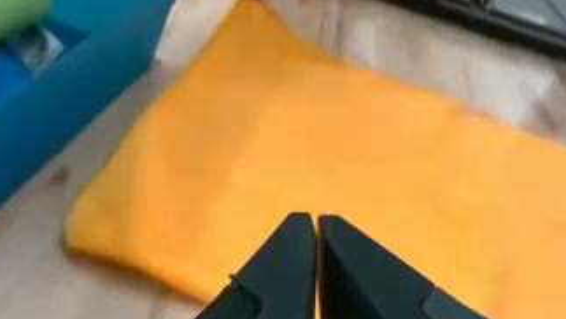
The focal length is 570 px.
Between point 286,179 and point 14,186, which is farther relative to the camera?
point 286,179

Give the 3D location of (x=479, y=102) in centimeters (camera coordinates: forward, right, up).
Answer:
(53.9, 18.4, 5.4)

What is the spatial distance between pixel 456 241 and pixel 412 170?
6.3cm

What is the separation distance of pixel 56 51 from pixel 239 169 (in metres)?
0.14

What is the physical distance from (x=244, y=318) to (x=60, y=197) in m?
0.23

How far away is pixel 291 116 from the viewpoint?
395 millimetres

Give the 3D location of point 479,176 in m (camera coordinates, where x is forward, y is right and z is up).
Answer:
(0.404, 0.138, -0.011)

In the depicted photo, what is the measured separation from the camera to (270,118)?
385 mm

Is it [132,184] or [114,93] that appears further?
[114,93]

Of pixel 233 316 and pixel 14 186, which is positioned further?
pixel 14 186

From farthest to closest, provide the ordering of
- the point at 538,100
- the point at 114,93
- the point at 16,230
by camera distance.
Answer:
the point at 538,100 → the point at 114,93 → the point at 16,230

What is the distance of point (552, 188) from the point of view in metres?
0.42

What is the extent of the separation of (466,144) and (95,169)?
277 mm

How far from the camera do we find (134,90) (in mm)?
367

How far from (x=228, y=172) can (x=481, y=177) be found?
187 millimetres

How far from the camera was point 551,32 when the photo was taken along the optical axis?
2.394 feet

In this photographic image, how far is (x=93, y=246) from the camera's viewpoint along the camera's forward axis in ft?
0.83

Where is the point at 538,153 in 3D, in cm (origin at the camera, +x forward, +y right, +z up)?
(46.1, 20.5, 0.5)

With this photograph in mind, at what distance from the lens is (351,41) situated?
570 mm

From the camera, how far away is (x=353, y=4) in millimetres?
665

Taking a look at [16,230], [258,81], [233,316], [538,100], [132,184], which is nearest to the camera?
[233,316]

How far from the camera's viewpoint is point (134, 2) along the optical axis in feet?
1.29

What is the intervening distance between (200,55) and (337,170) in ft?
0.48
